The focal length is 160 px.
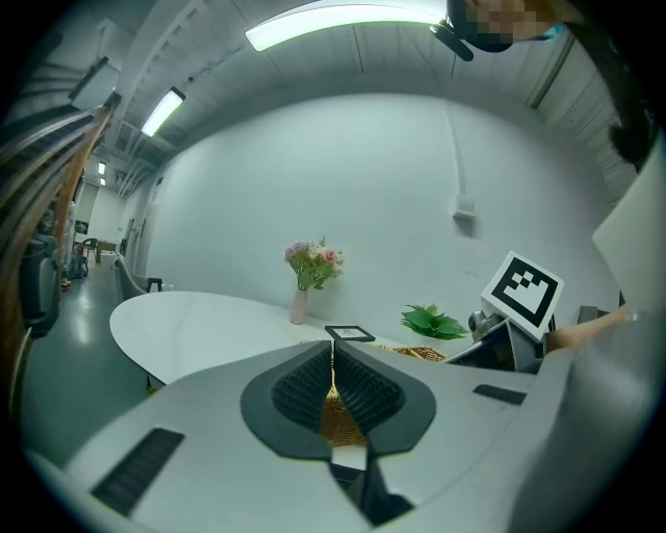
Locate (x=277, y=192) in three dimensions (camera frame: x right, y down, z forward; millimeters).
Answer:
(-319, -423, 827)

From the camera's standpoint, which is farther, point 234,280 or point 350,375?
point 234,280

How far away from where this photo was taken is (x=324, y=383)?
0.092 meters

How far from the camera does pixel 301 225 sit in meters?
0.759

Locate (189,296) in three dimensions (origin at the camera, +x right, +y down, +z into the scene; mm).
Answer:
(-589, 126, 510)

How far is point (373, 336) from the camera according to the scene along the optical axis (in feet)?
1.804

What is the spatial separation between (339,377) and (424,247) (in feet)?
2.135

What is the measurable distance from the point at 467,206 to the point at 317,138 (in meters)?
0.886

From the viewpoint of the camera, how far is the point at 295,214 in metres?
0.776

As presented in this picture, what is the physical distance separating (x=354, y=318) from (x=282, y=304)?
35.5cm

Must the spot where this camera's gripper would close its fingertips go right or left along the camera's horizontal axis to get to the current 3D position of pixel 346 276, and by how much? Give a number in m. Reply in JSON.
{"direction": "right", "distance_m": 0.049}

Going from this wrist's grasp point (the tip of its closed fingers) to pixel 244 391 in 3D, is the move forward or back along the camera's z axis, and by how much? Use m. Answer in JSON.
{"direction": "back", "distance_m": 0.063}

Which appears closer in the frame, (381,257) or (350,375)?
(350,375)

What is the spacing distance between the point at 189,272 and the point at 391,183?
152.7cm

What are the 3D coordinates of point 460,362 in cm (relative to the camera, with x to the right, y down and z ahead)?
(11.4, 8.7, 10.4)

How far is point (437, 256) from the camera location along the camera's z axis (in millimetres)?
585

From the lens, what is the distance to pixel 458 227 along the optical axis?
568mm

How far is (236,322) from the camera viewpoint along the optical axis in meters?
0.445

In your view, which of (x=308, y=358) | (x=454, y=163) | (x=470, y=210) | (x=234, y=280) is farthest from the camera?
(x=234, y=280)

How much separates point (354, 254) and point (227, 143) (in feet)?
5.290

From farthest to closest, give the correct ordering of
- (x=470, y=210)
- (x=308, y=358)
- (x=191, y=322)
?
(x=470, y=210)
(x=191, y=322)
(x=308, y=358)

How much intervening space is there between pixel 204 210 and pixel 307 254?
3.761 feet

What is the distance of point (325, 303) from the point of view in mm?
689

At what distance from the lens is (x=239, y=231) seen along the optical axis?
0.874 meters

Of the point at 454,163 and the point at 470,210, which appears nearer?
the point at 470,210

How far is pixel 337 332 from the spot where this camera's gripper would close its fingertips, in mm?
469

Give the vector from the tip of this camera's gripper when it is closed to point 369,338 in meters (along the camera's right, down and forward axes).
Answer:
(0.127, 0.215, 0.427)
